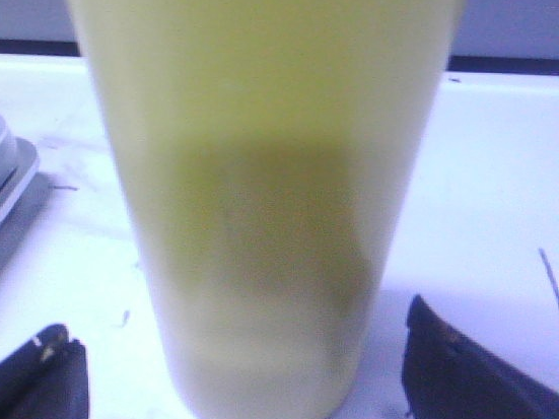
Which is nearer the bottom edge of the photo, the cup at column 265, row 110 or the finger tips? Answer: the finger tips
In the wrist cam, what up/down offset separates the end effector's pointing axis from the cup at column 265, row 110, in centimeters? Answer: up: 6.0 cm
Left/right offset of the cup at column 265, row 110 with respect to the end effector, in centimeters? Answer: right: 0.2 cm
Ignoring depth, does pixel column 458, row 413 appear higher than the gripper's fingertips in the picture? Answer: no
